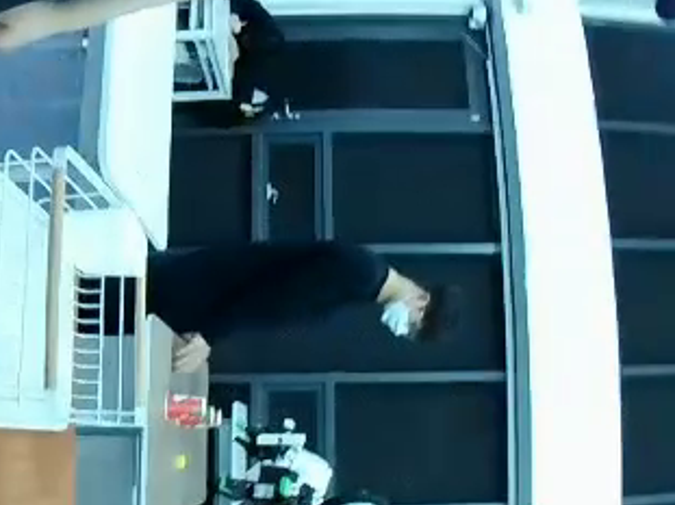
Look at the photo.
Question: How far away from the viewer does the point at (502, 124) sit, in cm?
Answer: about 536.3 centimeters

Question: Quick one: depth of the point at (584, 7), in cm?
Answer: about 568.3 centimeters

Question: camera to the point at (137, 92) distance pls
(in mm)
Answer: about 1678 millimeters

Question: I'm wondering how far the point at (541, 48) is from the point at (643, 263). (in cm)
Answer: about 170.0 centimeters

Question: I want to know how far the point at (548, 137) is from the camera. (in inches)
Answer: about 210.4 inches

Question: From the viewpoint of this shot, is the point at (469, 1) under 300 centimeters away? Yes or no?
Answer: no

